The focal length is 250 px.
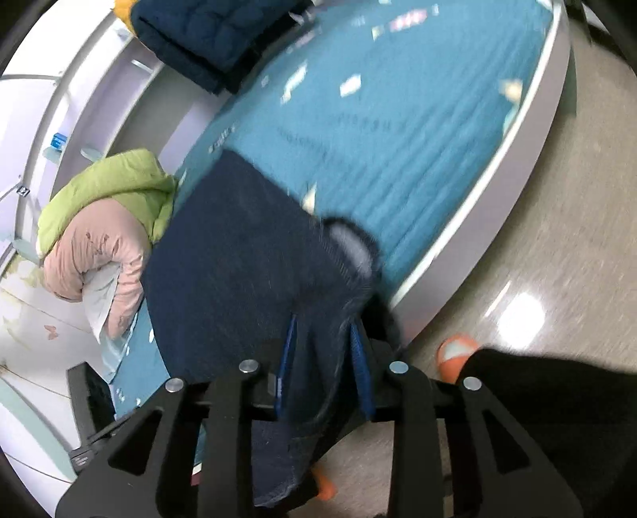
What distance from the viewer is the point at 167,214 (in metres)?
0.714

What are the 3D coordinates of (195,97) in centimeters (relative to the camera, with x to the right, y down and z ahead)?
(-59.8, -79.6, 88.5)

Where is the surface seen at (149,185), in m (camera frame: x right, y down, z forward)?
(-0.566, -0.253, 0.650)

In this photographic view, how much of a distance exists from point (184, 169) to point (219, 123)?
0.267m

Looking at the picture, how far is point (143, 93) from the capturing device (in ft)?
2.177

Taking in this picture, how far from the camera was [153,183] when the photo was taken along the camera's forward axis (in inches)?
26.10

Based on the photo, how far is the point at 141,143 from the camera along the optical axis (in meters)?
0.866

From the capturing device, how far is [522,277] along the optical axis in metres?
0.493

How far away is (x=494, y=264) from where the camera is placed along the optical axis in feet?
1.835

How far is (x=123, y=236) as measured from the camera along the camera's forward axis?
0.545 metres

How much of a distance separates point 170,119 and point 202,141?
0.882 ft

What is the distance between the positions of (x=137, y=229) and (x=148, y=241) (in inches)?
2.05

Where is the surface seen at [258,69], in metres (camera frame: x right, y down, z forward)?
(-0.261, -0.834, 0.810)

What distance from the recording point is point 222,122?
0.800m

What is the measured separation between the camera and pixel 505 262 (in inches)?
21.08

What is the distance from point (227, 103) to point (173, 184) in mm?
484

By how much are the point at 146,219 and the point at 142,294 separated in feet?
0.773

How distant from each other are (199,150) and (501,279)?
1.167m
